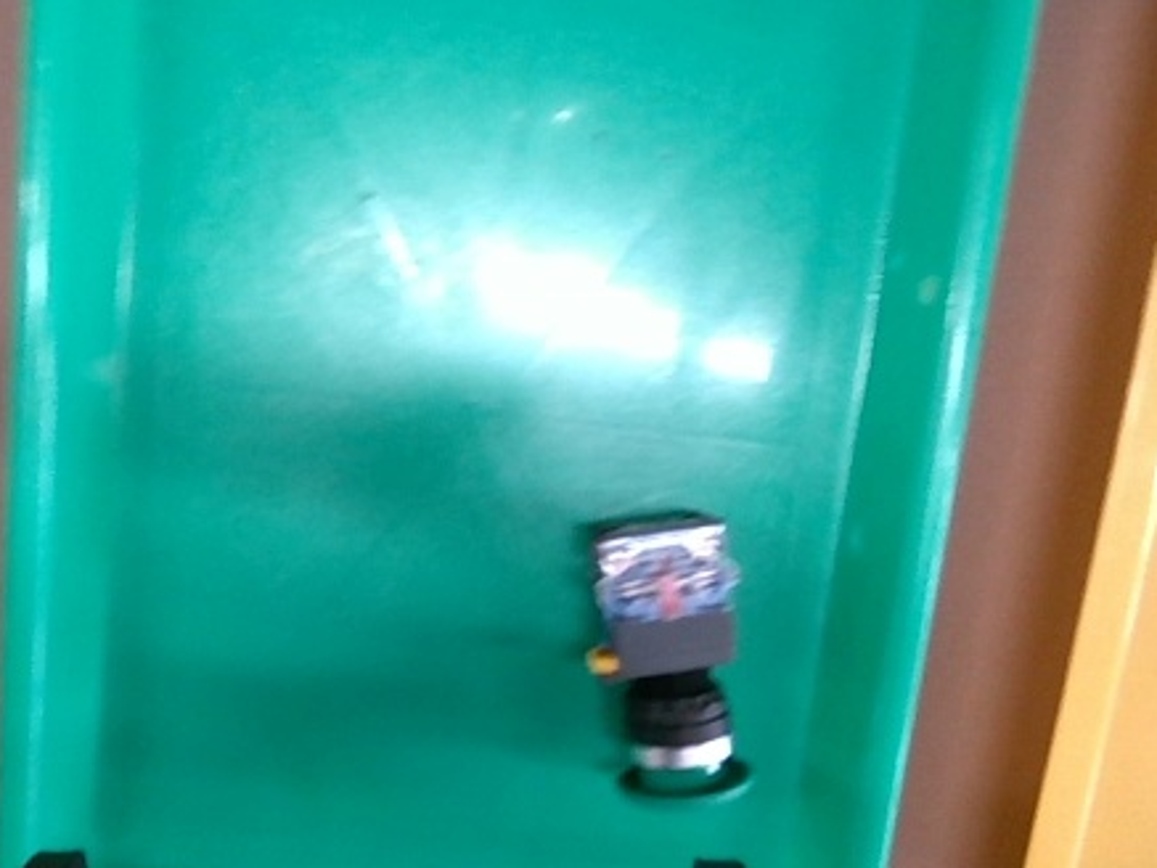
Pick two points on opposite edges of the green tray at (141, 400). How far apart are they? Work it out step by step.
True size: about 25.1 cm
Edge pixels: (12, 414), (959, 451)
Apparent size = sqrt((959 - 12)^2 + (451 - 414)^2) = 948 px
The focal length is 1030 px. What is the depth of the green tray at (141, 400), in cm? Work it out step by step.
Distance = focal length * true size / apparent size = 1030 * 25.1 / 948 = 27.3 cm
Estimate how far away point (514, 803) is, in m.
0.31
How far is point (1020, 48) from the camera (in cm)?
25.6
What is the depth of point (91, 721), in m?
0.30
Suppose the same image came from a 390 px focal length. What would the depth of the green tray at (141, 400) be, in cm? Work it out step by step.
Distance = focal length * true size / apparent size = 390 * 25.1 / 948 = 10.3 cm
